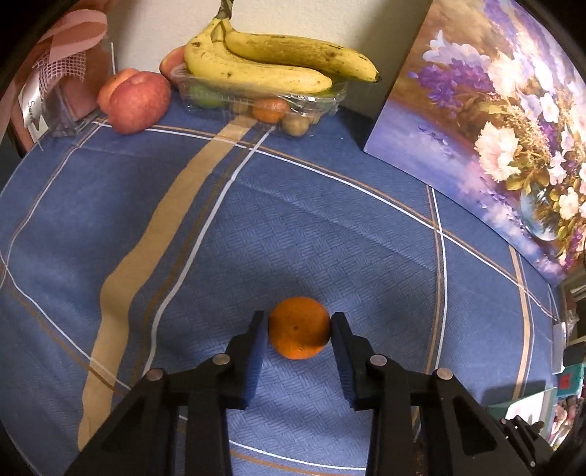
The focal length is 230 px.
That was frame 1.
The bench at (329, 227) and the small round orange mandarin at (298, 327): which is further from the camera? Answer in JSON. {"result": "bench"}
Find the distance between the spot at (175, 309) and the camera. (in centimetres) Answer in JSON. {"result_cm": 11.9}
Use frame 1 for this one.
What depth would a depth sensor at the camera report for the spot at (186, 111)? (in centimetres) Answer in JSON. {"result_cm": 19.8}
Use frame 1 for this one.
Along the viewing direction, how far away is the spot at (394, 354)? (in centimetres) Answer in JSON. {"result_cm": 13.7}
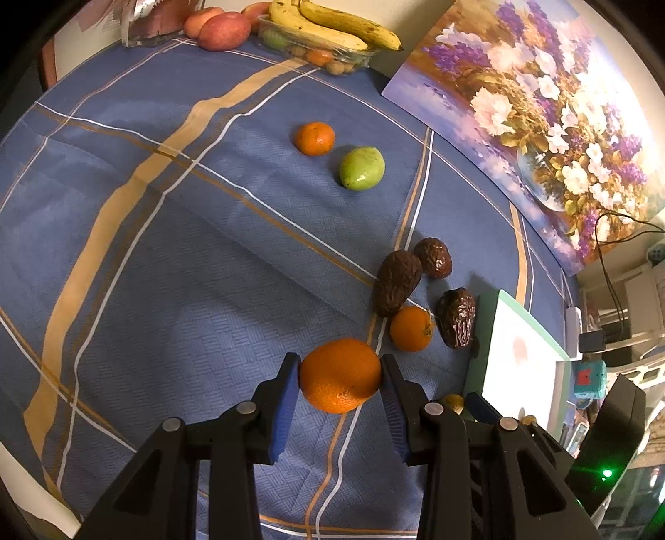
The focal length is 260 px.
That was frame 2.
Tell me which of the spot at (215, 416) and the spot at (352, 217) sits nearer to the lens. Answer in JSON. {"result": "spot at (215, 416)"}
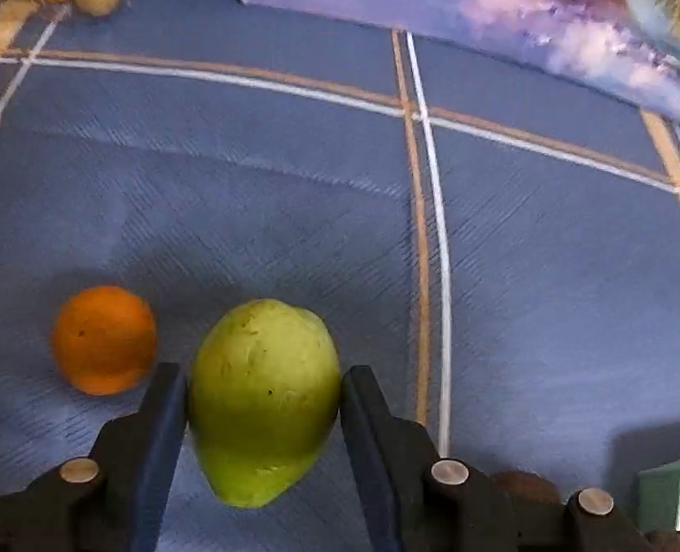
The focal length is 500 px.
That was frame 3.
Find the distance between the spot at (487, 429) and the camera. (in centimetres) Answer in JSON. {"result_cm": 18.3}
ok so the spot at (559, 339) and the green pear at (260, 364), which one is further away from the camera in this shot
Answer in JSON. {"result": "spot at (559, 339)"}
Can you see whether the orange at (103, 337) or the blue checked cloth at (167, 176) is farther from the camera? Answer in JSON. {"result": "blue checked cloth"}
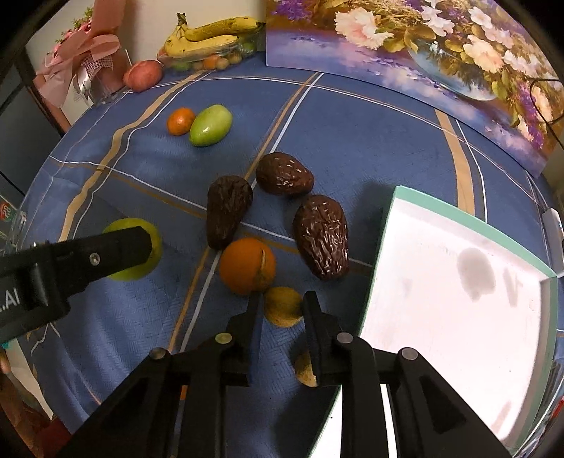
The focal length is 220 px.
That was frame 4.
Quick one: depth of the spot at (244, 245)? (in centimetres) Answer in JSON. {"result_cm": 12.9}
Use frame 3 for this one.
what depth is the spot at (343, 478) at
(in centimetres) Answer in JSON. {"result_cm": 16.3}
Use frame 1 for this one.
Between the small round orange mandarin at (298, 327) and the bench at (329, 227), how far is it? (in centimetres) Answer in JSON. {"result_cm": 8.5}
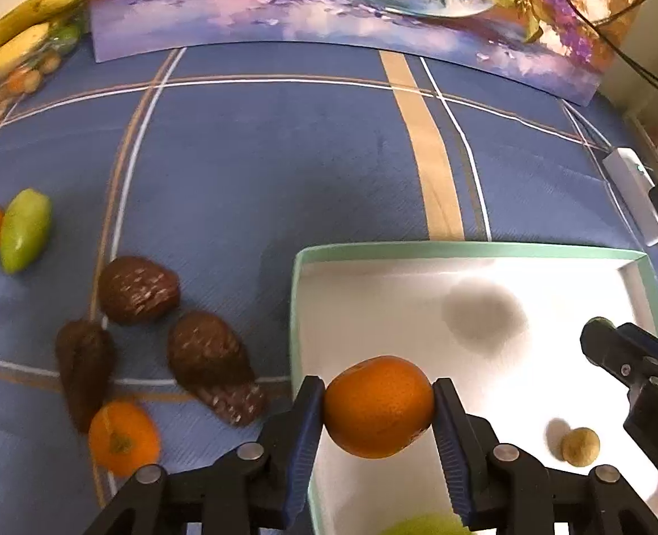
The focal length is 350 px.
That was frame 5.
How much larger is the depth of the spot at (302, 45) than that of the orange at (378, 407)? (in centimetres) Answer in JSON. {"result_cm": 18.4}
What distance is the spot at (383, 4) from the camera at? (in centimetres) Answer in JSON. {"result_cm": 25.3}
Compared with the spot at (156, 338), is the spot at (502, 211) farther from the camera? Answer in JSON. {"result": true}
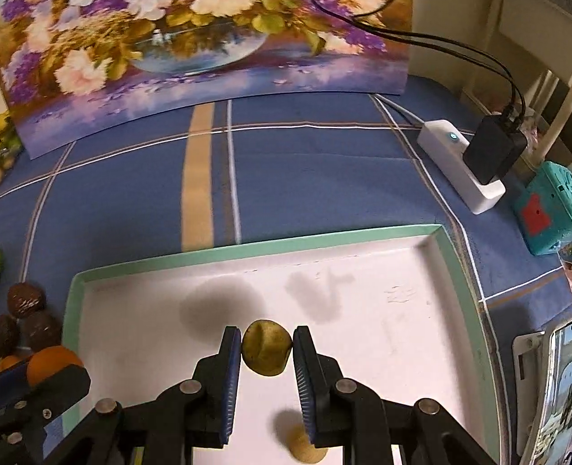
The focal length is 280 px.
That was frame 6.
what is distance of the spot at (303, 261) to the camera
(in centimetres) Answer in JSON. {"result_cm": 20.1}
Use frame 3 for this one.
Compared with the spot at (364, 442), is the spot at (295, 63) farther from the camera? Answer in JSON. {"result": true}
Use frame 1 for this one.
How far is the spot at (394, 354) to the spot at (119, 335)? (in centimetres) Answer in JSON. {"result_cm": 18.5}
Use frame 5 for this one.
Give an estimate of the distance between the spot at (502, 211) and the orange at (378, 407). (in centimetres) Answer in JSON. {"result_cm": 18.4}
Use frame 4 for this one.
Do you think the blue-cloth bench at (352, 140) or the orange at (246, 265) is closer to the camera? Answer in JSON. {"result": "orange"}
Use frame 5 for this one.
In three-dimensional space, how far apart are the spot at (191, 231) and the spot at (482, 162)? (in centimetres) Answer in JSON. {"result_cm": 20.7}
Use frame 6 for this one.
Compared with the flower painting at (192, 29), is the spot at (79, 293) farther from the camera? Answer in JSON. {"result": false}
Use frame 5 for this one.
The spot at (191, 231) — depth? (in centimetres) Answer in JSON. {"result_cm": 18.6}
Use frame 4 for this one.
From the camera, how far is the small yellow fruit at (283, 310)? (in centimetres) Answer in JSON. {"result_cm": 11.6}
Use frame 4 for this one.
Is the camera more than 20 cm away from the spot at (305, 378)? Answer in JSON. {"result": false}
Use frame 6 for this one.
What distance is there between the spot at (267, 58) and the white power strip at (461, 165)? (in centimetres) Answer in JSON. {"result_cm": 25.0}
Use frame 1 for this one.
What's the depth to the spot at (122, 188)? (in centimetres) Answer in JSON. {"result_cm": 14.3}
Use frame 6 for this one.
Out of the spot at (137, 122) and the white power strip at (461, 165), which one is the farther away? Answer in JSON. {"result": "spot at (137, 122)"}
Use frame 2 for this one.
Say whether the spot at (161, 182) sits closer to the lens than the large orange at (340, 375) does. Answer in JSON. {"result": false}
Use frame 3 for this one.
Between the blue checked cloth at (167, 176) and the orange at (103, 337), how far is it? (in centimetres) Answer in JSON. {"result_cm": 7.8}
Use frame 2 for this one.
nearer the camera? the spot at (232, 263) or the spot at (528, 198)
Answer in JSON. {"result": "spot at (232, 263)"}
